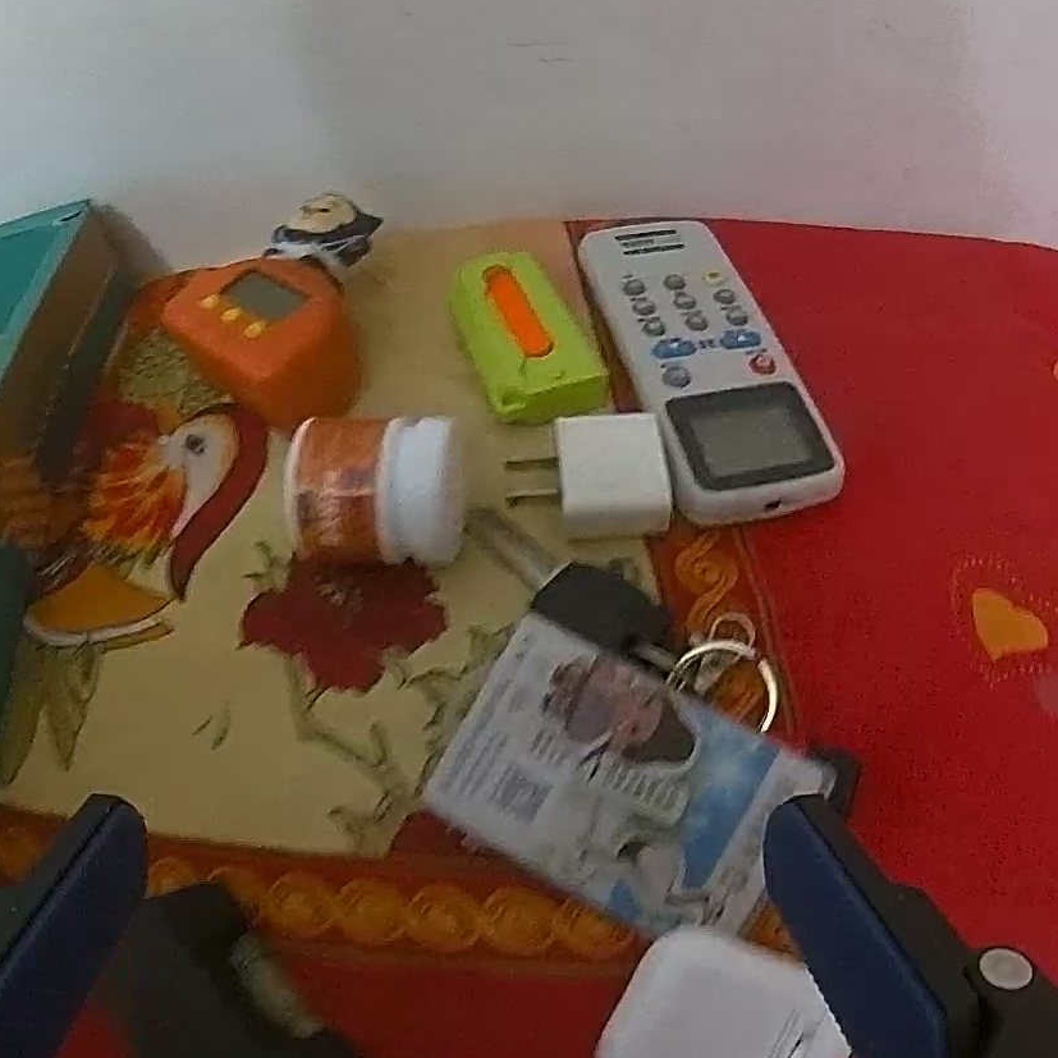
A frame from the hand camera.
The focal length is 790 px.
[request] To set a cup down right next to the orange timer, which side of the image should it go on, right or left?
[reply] left
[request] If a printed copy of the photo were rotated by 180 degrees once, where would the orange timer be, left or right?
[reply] right
